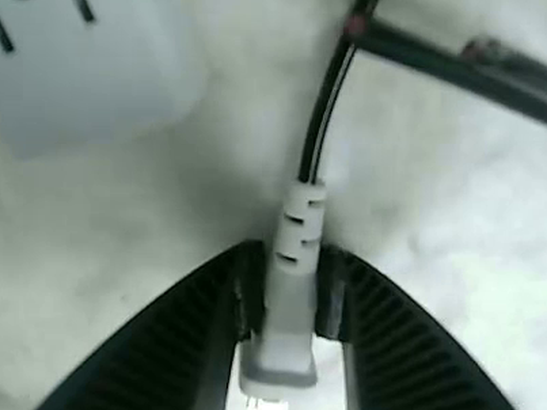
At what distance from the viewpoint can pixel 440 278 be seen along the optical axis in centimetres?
12.4

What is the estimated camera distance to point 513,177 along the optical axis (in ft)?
0.367

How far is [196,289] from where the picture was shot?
114mm

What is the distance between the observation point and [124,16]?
93 mm

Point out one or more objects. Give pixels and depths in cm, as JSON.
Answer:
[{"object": "white two-prong plug", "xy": [277, 340], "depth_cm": 12.3}, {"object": "white outlet socket", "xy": [49, 4], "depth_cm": 9.3}]

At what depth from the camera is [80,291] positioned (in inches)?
5.31

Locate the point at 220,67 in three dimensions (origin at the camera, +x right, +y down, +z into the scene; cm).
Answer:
(-1.0, -2.5, 11.1)

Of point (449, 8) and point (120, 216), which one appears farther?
point (120, 216)

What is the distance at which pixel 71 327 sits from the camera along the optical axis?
0.458 feet

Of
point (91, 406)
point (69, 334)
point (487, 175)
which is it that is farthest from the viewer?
point (69, 334)

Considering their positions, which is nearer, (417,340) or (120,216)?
(417,340)

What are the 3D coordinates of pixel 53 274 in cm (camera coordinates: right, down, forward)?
(-4.6, 1.5, 13.3)

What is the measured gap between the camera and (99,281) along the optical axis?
134mm

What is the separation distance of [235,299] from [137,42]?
5.0 cm

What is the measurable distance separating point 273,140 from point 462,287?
0.048 metres

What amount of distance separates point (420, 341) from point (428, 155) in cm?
3.3

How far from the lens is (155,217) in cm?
12.6

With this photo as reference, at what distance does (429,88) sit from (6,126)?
0.071 meters
